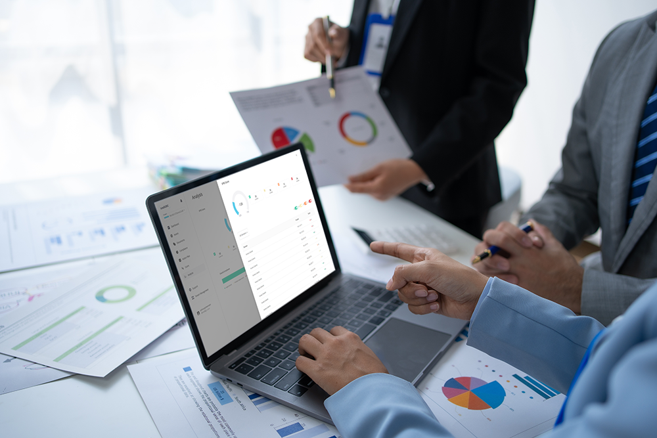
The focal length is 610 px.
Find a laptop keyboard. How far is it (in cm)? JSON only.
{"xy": [325, 316], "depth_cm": 70.4}
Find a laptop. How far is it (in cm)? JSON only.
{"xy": [278, 281], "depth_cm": 69.0}
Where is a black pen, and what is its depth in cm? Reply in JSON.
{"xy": [329, 60], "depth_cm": 95.9}
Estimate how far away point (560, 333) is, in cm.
57.9
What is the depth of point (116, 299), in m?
0.739
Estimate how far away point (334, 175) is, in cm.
96.9
